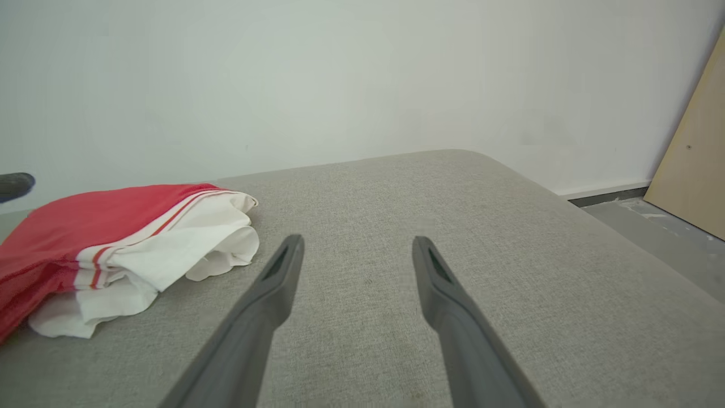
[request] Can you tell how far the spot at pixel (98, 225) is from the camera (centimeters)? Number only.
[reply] 21.9
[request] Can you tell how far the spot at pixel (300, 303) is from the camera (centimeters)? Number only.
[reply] 20.8
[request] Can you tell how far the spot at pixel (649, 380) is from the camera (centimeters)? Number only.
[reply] 16.0
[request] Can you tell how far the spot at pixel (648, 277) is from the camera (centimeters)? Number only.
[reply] 22.6
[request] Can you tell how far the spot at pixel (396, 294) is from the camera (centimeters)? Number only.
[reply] 21.3
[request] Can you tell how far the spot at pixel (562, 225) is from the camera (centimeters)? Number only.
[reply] 28.6
